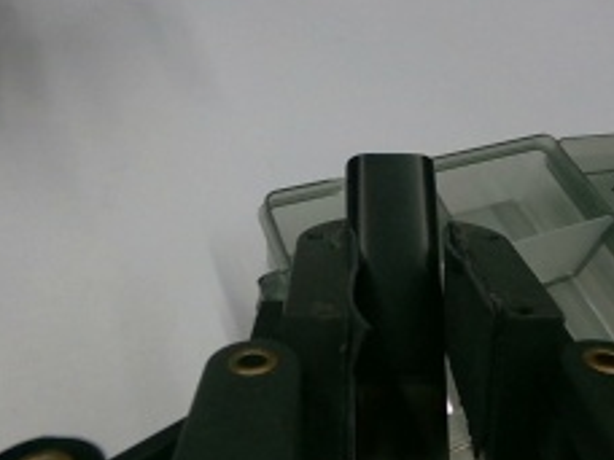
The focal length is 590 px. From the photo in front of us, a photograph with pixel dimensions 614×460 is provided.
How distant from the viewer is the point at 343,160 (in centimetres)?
28.7

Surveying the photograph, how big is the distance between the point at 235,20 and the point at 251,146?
106 mm

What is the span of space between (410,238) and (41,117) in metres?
0.25

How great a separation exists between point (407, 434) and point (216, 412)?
3.0 cm

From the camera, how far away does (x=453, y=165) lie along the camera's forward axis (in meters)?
0.24

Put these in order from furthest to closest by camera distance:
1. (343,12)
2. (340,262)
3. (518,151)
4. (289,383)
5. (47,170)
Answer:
(343,12) > (47,170) > (518,151) > (340,262) > (289,383)

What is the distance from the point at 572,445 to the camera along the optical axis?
6.4cm

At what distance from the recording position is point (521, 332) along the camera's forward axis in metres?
0.07

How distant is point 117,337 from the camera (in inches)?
8.83

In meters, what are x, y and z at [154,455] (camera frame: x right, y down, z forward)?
(-0.017, 0.026, 0.067)

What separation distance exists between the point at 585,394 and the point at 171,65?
30.0 centimetres

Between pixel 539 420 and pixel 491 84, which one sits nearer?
pixel 539 420

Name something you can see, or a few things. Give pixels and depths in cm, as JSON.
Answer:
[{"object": "black oblong block", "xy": [394, 230], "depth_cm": 9.2}]

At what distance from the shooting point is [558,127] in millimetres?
312

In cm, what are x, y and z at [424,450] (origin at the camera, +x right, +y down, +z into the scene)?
(1.6, 3.0, 7.7)

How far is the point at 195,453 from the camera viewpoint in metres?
0.06

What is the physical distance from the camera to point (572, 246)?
0.23 meters

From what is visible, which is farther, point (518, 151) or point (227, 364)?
point (518, 151)
